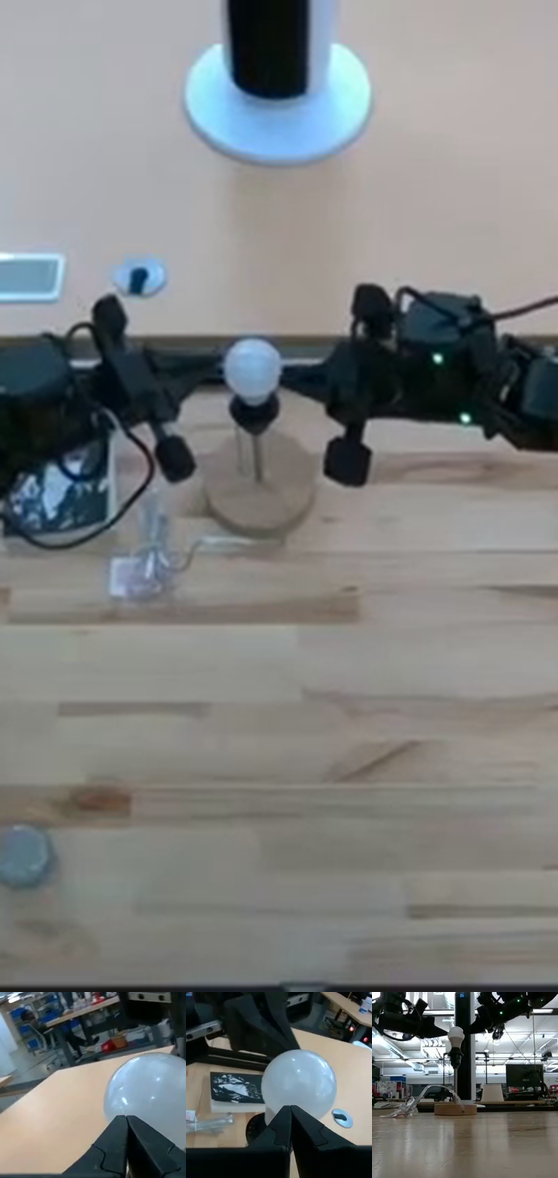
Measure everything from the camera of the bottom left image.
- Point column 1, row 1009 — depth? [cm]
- about 578.7 cm
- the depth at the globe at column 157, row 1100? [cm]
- about 10.9 cm
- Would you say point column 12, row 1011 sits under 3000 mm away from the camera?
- no
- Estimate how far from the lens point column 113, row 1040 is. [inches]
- about 112.0 in
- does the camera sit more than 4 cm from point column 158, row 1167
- yes
